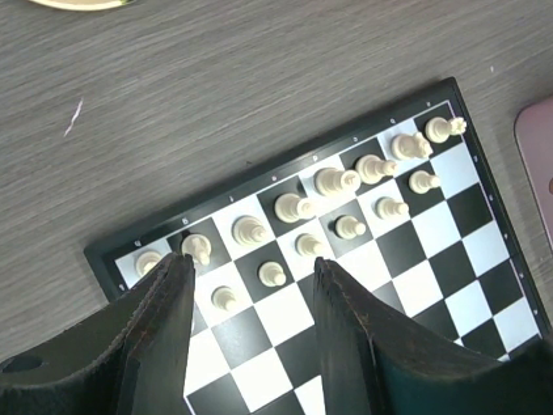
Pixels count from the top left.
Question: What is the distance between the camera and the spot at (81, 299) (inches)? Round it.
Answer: 12 in

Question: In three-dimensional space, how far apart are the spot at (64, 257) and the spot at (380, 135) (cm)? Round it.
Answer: 22 cm

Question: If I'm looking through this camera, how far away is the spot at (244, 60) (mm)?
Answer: 343 mm

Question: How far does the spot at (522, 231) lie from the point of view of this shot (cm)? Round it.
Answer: 41 cm

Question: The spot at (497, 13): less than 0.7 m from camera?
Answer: Yes

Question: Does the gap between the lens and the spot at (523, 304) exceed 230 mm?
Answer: Yes

